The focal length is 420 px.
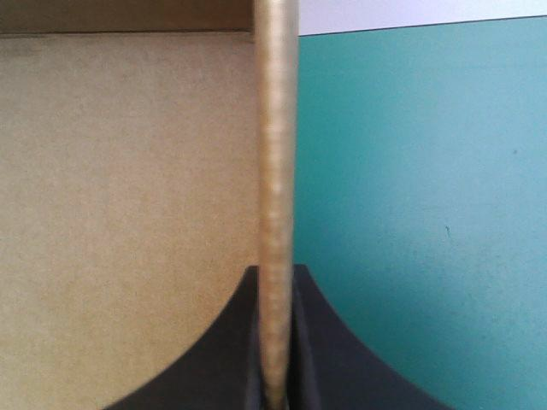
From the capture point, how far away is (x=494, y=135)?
376 mm

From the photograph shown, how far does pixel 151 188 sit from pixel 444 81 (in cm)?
33.6

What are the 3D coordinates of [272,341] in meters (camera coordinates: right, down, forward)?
(0.000, 0.030, 0.081)

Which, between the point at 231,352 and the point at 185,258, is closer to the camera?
the point at 231,352

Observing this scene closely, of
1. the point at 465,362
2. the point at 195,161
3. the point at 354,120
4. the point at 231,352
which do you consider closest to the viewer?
the point at 231,352

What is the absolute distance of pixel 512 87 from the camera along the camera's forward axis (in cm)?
38.3

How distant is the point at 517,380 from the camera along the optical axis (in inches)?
12.19

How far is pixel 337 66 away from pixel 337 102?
46 millimetres

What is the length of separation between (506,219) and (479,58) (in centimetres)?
16.0

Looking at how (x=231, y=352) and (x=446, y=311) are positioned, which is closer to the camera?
(x=231, y=352)

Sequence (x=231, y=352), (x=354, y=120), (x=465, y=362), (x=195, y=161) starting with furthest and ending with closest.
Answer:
(x=354, y=120) > (x=465, y=362) > (x=195, y=161) > (x=231, y=352)

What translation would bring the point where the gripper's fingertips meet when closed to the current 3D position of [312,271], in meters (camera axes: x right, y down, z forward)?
(0.037, 0.050, 0.283)

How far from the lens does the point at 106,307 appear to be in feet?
0.608

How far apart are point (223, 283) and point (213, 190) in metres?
0.040

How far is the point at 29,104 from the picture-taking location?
0.181 m

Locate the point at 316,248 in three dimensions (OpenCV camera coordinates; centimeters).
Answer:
(4.3, 6.2, 41.1)

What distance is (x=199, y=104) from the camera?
0.174 meters

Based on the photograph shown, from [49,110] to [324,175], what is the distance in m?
0.295

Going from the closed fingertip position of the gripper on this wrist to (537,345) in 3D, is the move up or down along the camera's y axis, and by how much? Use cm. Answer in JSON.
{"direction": "down", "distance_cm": 8.6}

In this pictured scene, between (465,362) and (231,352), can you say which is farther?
(465,362)

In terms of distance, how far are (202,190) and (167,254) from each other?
3.1 cm

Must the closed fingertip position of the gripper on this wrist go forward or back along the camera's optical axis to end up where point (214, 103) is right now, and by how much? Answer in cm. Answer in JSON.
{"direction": "forward", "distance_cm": 5.1}

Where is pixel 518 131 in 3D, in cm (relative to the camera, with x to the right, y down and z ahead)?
(21.2, -4.7, 36.8)

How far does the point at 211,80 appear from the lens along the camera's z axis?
0.173 meters

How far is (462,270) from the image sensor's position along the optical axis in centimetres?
35.0

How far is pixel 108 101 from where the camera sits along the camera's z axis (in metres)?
0.177

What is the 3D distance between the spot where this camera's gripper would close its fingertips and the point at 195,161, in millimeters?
76
